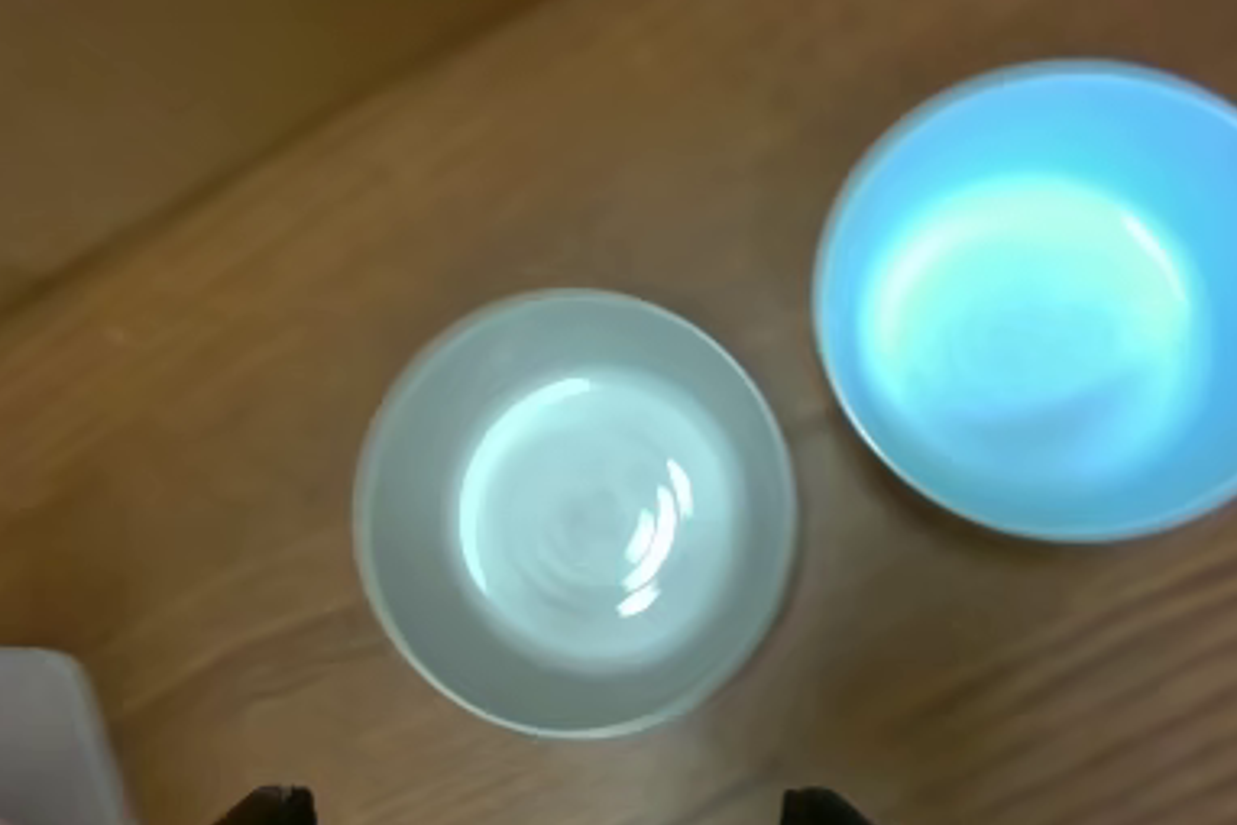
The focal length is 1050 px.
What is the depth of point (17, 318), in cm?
39.2
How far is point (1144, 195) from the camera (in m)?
0.292
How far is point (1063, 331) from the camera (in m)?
0.300
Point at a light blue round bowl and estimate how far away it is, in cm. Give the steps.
Position in the image: (1079, 305)
Endpoints: (1078, 63), (1078, 538)
Size in pixels = 538 − 63 = 475 px
True size ≈ 12.7 cm
Distance = focal length × true size ÷ size in pixels = 1050 × 12.7 ÷ 475 = 28.1 cm
